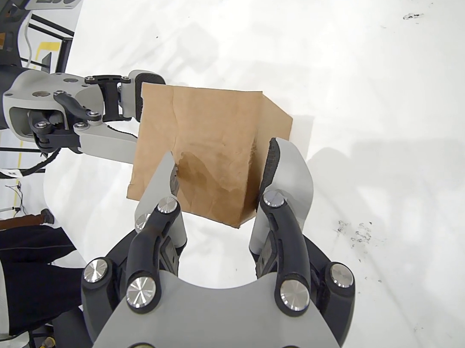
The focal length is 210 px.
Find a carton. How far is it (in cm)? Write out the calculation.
Location: (214, 133)
Endpoints: (200, 216), (220, 89)
Size in pixels = √((220 − 200)² + (216 − 89)²) = 129 px
Real size ≈ 6.7 cm
Depth = focal length × real size ÷ size in pixels = 210 × 6.7 ÷ 129 = 10.9 cm
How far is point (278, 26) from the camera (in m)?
0.192
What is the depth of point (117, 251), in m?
0.074
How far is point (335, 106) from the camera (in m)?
0.165
